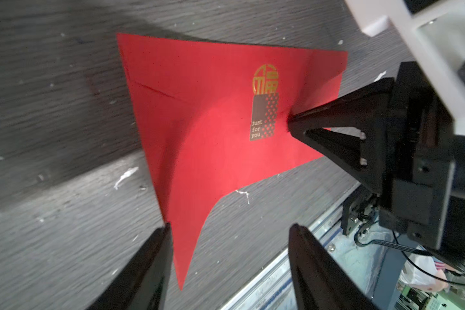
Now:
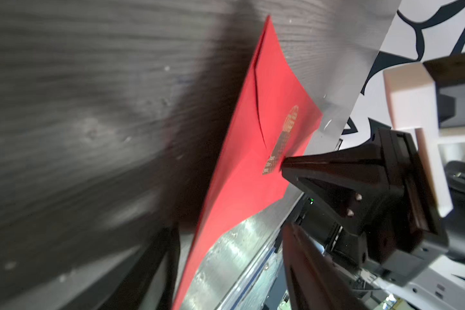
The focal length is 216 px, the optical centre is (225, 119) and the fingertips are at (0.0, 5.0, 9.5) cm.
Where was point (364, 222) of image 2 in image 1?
[384, 171]
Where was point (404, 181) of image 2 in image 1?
[421, 106]
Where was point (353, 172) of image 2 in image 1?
[351, 107]
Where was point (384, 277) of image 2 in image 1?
[409, 235]
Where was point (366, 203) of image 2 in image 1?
[373, 142]
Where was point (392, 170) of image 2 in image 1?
[399, 94]
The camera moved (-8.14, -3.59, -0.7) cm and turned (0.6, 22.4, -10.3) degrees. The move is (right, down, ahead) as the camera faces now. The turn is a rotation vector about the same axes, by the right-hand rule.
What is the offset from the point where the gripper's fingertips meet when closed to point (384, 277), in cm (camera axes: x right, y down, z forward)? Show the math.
Match in image 1: (409, 235)
Lens distortion: small
Without the rotation = (409, 235) rotated by (-0.6, -22.4, 10.3) degrees = (278, 235)
Disparity in x = 278 − 384 = -106 px
Pixels from centre = 278 − 225 = 53 px
Depth = (focal length × move right − pixels from centre × move ahead) / disparity = (216 × (-8.14) − 53 × (-0.7)) / (-106) = (-1758.24 − (-37.1)) / (-106) = -1721.14 / (-106) = 16.2 cm
Right of the camera ≈ 11.9 cm
Down from the camera ≈ 11.2 cm
Offset = (right, down, depth) − fingertips = (11.9, 11.2, 16.2) − (0.0, 5.0, 9.5) = (11.9, 6.2, 6.7) cm
Would the fingertips close on that exact spot? no
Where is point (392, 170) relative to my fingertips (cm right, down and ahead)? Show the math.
Match in image 1: (399, 94)
Lens distortion: small
Without the rotation = (399, 94) rotated by (-0.6, -22.4, 10.3) degrees = (290, 120)
Disparity in x = 290 − 392 = -102 px
Pixels from centre = 290 − 225 = 65 px
Depth = (focal length × move right − pixels from centre × move ahead) / disparity = (216 × (-8.14) − 65 × (-0.7)) / (-102) = (-1758.24 − (-45.5)) / (-102) = -1712.74 / (-102) = 16.8 cm
Right of the camera ≈ 13.0 cm
Down from the camera ≈ 3.7 cm
Offset = (right, down, depth) − fingertips = (13.0, 3.7, 16.8) − (0.0, 5.0, 9.5) = (13.0, -1.3, 7.3) cm
Would the fingertips close on that exact spot? no
